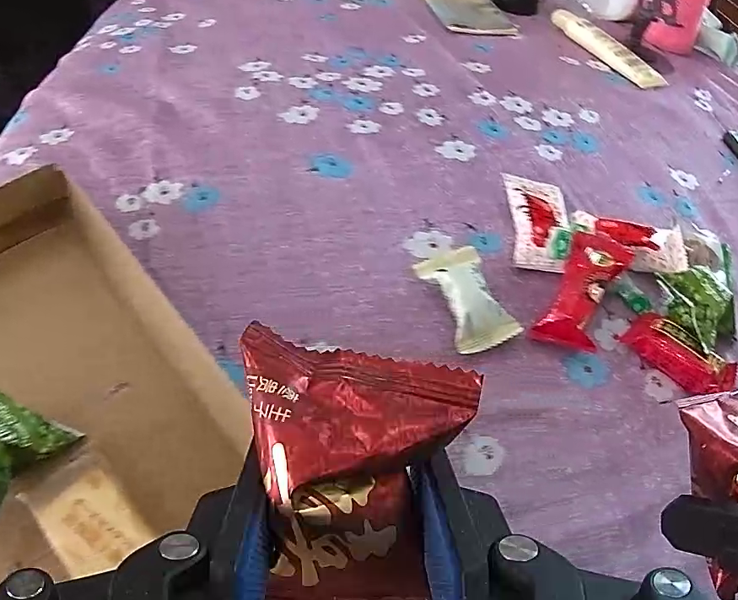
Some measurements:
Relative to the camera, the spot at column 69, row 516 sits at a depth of 15.5 centimeters.
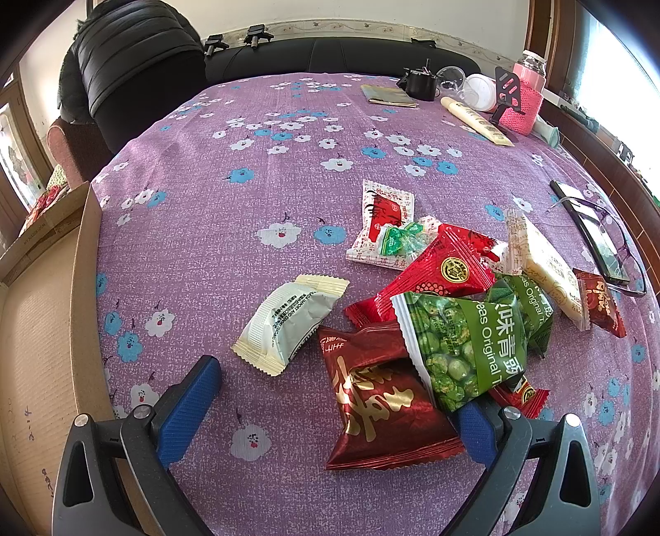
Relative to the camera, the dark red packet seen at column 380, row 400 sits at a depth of 7.7 centimeters.
